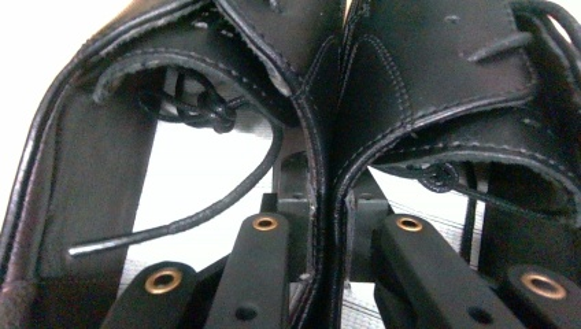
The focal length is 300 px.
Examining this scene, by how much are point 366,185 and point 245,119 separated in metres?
0.102

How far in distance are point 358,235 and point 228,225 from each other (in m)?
0.094

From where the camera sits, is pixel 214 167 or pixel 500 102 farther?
pixel 214 167

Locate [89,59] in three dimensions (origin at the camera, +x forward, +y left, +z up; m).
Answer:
(0.074, 0.050, 0.026)

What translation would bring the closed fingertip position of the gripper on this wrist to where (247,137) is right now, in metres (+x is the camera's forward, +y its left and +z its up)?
(0.054, 0.033, 0.021)

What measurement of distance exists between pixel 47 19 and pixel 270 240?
21.8 cm

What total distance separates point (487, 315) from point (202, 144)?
0.148m

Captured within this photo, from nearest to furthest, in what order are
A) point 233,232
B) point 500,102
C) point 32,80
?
point 500,102
point 233,232
point 32,80

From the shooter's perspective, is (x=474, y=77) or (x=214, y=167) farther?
(x=214, y=167)

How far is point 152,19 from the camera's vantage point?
6.8 cm

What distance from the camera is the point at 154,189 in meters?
0.162

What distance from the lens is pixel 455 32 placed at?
0.239 ft

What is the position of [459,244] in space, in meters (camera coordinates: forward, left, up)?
(0.150, -0.086, -0.041)

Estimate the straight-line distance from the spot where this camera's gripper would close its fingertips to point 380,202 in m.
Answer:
0.039

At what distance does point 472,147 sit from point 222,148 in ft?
0.424

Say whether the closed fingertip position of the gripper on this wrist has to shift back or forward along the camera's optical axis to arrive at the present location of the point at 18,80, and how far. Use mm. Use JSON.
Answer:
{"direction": "forward", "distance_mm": 63}

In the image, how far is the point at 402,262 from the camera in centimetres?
6.0

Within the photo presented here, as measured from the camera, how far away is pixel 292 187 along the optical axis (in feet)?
0.269

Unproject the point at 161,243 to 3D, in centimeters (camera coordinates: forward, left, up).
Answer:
(15.5, 6.7, -4.1)

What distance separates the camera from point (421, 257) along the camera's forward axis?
60 mm

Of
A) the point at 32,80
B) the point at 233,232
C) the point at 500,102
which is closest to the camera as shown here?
the point at 500,102

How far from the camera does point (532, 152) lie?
58mm

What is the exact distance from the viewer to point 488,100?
60 millimetres

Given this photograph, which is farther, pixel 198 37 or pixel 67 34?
pixel 67 34

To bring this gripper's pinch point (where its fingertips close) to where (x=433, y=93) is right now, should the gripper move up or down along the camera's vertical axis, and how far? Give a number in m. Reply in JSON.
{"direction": "up", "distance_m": 0.022}

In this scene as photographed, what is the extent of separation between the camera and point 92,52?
7.2cm
